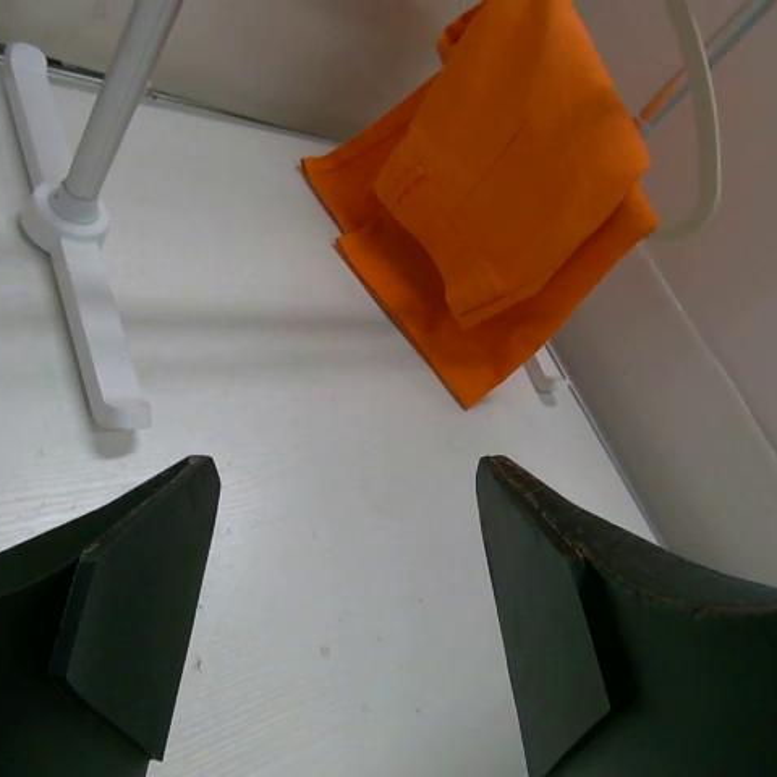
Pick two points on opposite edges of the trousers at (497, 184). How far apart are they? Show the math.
Actual size ~ 29.0 cm
Edge pixels: (370, 293), (614, 86)
Size in the image = sqrt((614 - 370)**2 + (293 - 86)**2) = 320 px
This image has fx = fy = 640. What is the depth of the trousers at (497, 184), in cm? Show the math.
Distance from the camera = focal length * actual size / size in the image = 640 * 29.0 / 320 = 58.0 cm
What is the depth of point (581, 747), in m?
0.080
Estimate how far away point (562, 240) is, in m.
0.562
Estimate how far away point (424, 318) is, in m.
0.678
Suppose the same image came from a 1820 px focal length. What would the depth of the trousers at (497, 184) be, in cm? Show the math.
Distance from the camera = focal length * actual size / size in the image = 1820 * 29.0 / 320 = 164.9 cm
